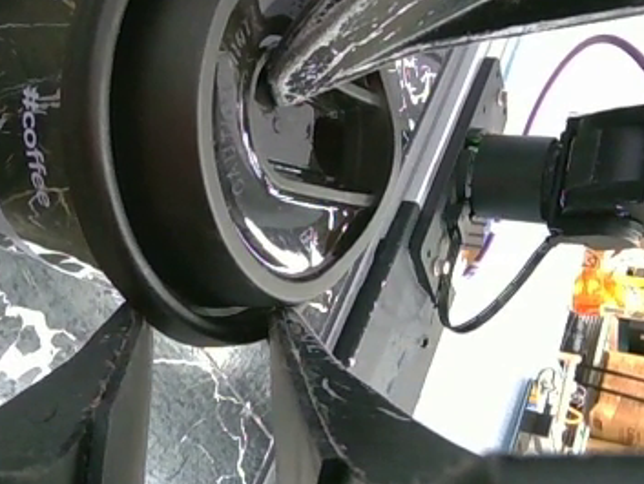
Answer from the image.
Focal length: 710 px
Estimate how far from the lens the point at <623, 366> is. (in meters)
The point at <623, 366> has a depth from the camera of 3.670 meters.
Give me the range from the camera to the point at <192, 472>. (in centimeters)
The point at <192, 472> lies at roughly 30.6 centimeters from the camera.
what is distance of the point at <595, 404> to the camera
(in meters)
In camera coordinates, the point at <595, 404> has a depth of 3.661 meters.
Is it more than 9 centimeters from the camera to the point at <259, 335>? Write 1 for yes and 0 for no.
1
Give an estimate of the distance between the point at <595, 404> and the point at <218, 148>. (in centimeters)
The distance of the point at <595, 404> from the point at <218, 148> is about 386.5 centimeters.
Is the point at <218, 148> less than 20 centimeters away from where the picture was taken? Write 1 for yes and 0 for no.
1
